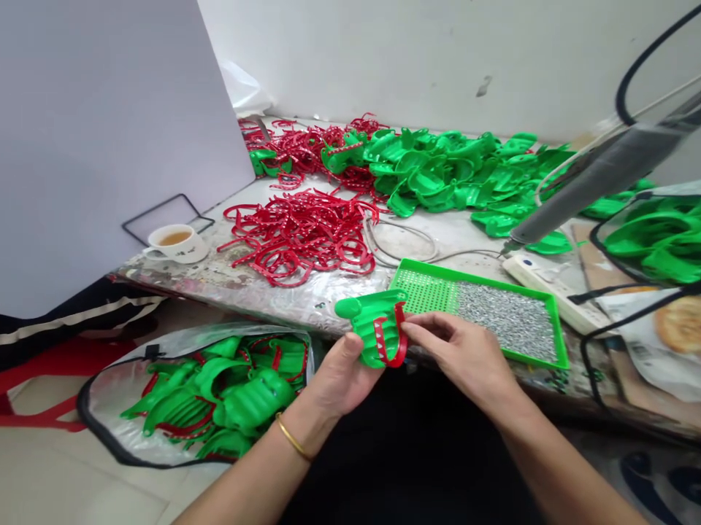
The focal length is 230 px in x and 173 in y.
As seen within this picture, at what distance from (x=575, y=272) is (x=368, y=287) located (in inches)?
16.83

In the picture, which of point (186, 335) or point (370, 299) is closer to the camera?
point (370, 299)

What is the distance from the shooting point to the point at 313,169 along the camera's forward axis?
69.8 centimetres

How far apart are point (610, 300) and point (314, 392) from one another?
49.2 cm

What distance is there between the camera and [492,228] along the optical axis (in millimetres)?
518

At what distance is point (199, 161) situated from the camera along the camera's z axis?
47.7 cm

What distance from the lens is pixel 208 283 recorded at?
1.303 ft

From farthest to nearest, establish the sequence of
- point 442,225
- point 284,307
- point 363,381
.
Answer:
point 442,225 → point 284,307 → point 363,381

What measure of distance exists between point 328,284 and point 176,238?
0.302 metres

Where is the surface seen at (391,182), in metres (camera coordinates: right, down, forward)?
(0.105, -0.282, 0.617)

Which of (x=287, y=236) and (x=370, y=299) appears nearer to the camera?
(x=370, y=299)

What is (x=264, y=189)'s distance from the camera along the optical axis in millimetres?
624

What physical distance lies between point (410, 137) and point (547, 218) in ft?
1.694

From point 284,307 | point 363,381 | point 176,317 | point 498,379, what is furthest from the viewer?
point 176,317

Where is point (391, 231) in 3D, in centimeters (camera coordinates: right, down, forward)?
(9.2, -9.5, 54.0)

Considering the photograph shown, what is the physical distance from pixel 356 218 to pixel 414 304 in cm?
27.4

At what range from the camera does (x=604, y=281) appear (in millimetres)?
476

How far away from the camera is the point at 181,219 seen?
46.6 centimetres

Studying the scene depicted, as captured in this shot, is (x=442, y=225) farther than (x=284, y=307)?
Yes

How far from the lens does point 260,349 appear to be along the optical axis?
0.491 meters

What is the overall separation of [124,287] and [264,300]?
434 mm

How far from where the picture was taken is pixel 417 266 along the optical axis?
433 millimetres

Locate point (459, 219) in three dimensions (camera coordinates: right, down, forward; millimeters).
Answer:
(268, -141, 593)
